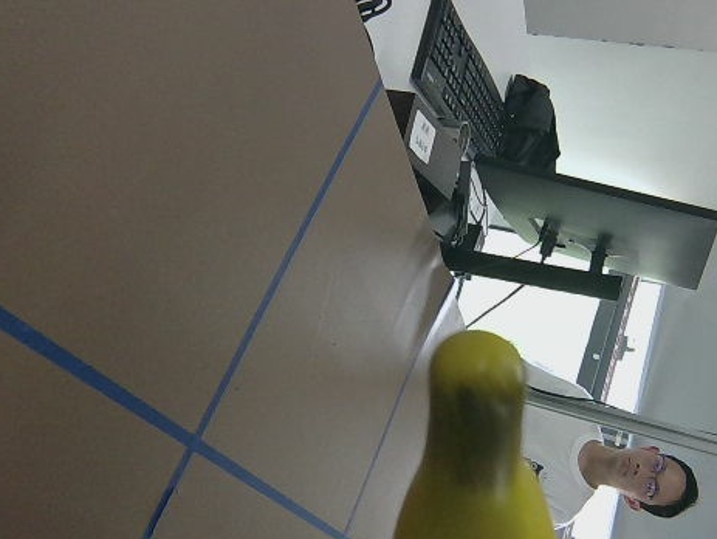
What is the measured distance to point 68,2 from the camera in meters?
0.398

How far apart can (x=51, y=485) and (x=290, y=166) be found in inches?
12.15

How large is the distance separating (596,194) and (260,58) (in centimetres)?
52.4

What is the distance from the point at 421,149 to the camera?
3.200ft

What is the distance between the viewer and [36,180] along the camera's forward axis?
40.2cm

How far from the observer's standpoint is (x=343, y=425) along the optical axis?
0.831 meters

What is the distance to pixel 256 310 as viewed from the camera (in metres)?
0.619

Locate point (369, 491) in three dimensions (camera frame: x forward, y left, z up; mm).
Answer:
(951, -14, -297)

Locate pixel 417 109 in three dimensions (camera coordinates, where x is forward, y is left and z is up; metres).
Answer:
(0.932, -0.076, 0.206)

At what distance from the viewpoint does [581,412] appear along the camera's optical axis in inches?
50.84

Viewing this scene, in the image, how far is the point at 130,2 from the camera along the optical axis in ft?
1.425

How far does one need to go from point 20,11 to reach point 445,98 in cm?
83.8

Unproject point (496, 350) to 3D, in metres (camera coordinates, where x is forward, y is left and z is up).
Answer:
(0.110, -0.021, -0.013)

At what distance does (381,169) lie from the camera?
0.782 m

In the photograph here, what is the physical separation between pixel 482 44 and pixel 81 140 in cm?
98.9

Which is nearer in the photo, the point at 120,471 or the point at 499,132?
the point at 120,471

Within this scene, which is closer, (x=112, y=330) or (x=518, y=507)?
(x=518, y=507)

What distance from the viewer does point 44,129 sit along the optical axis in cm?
40.1

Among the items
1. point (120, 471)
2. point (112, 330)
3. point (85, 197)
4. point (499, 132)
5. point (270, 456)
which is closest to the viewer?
point (85, 197)

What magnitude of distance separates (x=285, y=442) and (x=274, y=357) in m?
0.105

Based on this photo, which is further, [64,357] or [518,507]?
[64,357]

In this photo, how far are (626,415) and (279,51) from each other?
98.3 centimetres

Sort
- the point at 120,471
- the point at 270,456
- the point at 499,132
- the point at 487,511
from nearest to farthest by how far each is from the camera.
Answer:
the point at 487,511 → the point at 120,471 → the point at 270,456 → the point at 499,132
